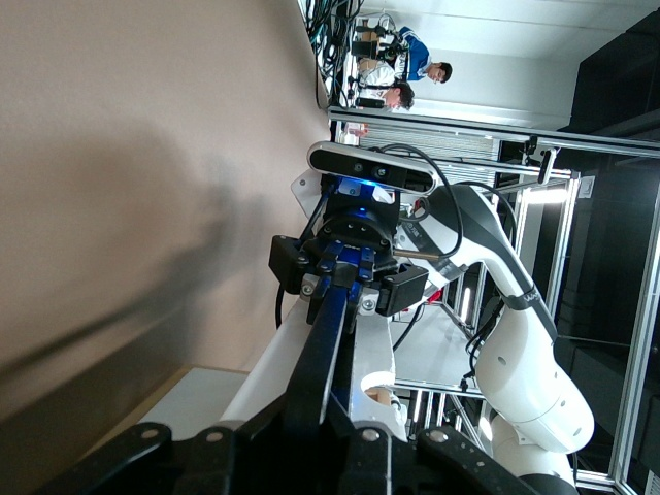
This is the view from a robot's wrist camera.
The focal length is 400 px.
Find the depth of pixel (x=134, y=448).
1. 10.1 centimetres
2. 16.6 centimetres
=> 1
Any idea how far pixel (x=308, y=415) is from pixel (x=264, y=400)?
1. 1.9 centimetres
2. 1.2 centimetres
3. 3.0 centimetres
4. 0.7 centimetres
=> 3
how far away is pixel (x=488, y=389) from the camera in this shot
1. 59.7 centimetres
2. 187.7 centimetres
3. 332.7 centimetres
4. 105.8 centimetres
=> 1
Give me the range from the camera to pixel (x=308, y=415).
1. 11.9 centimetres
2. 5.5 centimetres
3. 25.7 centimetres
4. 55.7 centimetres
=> 1
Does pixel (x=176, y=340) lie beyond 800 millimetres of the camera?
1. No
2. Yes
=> 1
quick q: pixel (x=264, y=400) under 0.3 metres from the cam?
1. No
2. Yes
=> 2
